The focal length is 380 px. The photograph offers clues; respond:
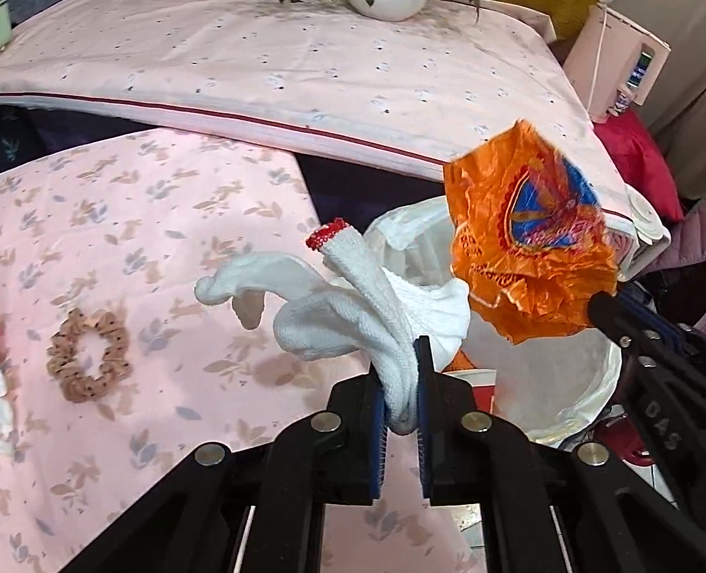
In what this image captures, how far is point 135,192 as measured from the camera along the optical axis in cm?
32.5

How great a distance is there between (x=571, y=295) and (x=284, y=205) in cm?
25.7

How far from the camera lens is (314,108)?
0.371 meters

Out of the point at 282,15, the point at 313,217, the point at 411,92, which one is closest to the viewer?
the point at 313,217

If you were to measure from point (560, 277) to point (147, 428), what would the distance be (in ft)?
0.886

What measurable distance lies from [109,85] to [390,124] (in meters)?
0.366

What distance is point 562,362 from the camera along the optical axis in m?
0.360

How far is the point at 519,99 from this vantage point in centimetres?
48.6

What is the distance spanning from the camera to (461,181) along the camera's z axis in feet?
0.679

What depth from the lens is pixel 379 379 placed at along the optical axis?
0.327 ft

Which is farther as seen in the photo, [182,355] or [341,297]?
[182,355]

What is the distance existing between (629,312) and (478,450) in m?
0.120

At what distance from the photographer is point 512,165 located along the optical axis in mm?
191

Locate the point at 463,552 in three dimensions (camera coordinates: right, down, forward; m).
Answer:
(0.066, 0.182, 0.201)

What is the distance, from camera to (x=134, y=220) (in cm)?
30.9

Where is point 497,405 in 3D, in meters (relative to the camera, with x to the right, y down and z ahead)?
(0.181, 0.157, 0.448)

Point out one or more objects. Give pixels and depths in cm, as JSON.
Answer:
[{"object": "floral pink table", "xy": [166, 232], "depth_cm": 30.7}, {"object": "wrapper", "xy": [530, 245], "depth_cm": 17.6}, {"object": "brown scrunchie", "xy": [89, 356], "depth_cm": 23.8}, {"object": "white knit glove", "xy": [351, 306], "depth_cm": 10.6}, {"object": "bin", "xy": [554, 380], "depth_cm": 36.6}]

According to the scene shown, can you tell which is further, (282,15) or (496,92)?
(282,15)
